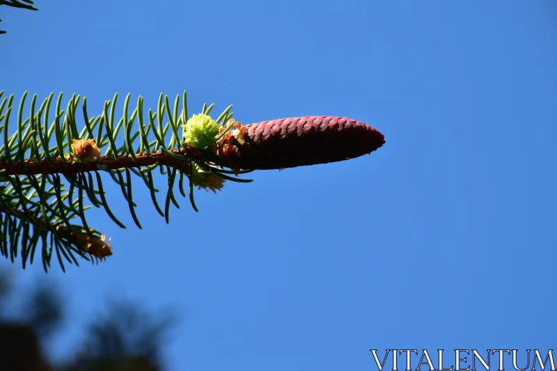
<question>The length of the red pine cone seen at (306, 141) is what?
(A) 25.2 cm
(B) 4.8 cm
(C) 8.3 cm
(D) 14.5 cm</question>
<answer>B</answer>
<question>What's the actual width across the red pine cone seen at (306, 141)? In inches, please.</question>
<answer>0.6 in.</answer>
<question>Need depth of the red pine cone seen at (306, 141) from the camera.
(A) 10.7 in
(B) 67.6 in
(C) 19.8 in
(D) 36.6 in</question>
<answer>A</answer>
